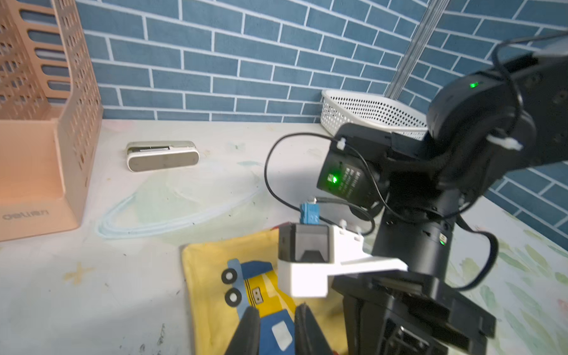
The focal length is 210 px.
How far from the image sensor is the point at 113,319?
0.181 m

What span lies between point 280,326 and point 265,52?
1.736ft

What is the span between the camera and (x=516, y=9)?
557 mm

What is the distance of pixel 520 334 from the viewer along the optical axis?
0.279 meters

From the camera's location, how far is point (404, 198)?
0.182m

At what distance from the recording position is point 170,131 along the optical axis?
1.455ft

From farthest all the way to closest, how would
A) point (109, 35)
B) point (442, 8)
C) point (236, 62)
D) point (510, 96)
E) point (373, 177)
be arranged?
point (442, 8), point (236, 62), point (109, 35), point (373, 177), point (510, 96)

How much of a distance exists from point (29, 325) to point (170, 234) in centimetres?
12.7

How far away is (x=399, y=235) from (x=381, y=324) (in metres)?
0.065

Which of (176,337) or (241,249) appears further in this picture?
(241,249)

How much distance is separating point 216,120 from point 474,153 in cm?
53.0

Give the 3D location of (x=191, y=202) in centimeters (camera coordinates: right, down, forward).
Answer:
(-13.6, 3.5, 30.5)

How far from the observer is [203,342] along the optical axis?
18.1 cm

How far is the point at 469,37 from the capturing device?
63.3 cm

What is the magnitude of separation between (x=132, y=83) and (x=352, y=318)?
20.97 inches

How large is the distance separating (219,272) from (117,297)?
9.6 cm

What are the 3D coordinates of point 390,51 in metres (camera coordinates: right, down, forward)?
(0.339, -0.376, 0.707)

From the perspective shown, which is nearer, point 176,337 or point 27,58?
point 176,337

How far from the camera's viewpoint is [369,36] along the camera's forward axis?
2.098ft

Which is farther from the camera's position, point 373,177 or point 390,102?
point 390,102

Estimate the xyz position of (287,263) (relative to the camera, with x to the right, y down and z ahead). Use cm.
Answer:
(0.2, 4.8, 12.3)

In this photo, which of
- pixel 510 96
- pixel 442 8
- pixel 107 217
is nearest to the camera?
pixel 510 96

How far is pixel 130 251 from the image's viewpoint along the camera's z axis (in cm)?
23.1
